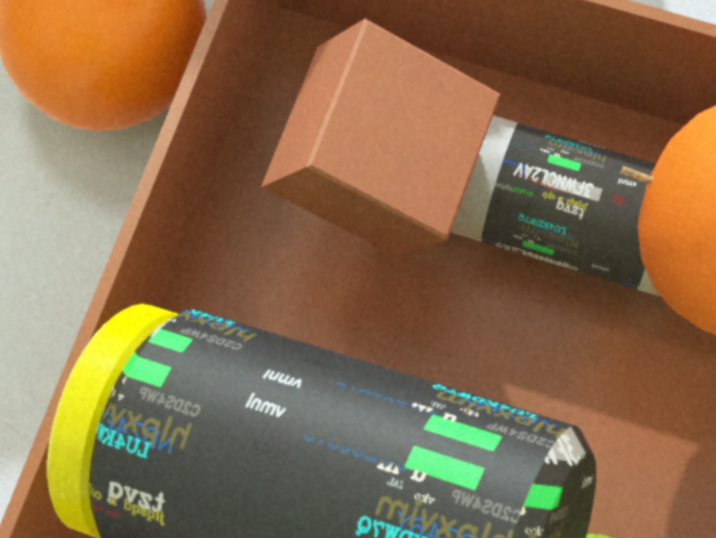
Compared with the block at (381, 140), is the jar at (325, 489) farther from the camera? Answer in JSON. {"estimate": false}
How far does the camera sit from the point at (535, 299) in cm? Answer in JSON. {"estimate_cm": 65.0}
In three-dimensional space, how far apart are the block at (381, 140) and the point at (544, 312) in cm? Answer in JSON. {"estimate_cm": 10.9}
Along the viewing direction, how far away is the point at (259, 321) in cm? Answer in JSON. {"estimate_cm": 64.9}
From this vantage point, how far off is the point at (116, 96) in cm? Answer in JSON. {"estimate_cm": 63.0}
How far does the point at (583, 88) lie from the point of view of this shot in cm? Answer in JSON. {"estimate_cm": 67.2}
What's the depth to the point at (451, 26) in cm? Answer in JSON. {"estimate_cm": 66.1}
How far is it from the jar at (325, 489) over to the point at (451, 26) in cm? Answer in JSON. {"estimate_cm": 22.9}
